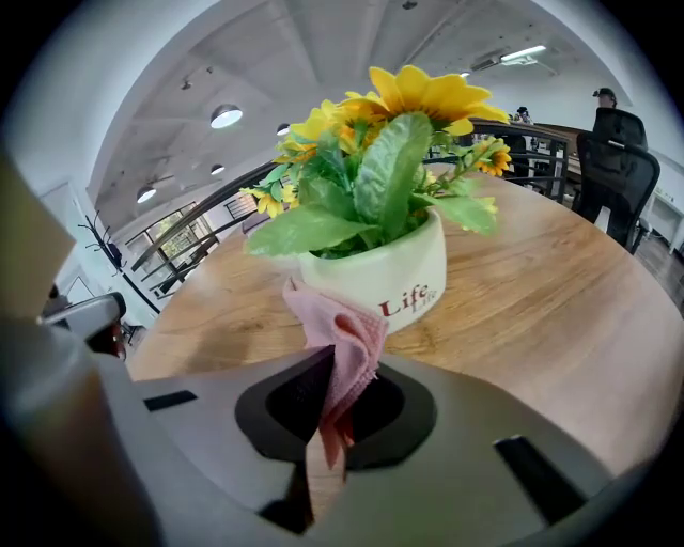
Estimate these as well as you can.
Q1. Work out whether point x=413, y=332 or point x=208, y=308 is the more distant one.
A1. point x=208, y=308

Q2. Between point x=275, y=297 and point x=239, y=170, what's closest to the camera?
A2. point x=275, y=297

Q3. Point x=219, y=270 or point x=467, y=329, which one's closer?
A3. point x=467, y=329

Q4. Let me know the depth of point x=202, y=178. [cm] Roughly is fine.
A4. 372

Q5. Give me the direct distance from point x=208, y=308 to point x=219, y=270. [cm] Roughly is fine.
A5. 13

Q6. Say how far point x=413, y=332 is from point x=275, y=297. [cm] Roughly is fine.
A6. 17

